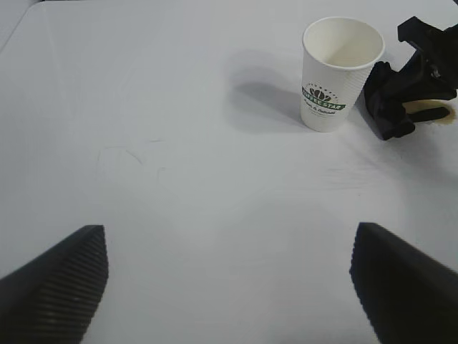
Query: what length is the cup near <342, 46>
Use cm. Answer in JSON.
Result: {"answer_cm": 13.0}
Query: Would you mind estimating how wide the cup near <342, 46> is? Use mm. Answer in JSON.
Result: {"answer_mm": 73}
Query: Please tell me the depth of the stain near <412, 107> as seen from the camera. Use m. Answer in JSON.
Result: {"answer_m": 0.489}
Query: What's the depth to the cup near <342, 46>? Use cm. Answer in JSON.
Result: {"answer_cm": 45.1}
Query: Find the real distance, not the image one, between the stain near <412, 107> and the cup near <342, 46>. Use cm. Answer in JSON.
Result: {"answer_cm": 12.9}
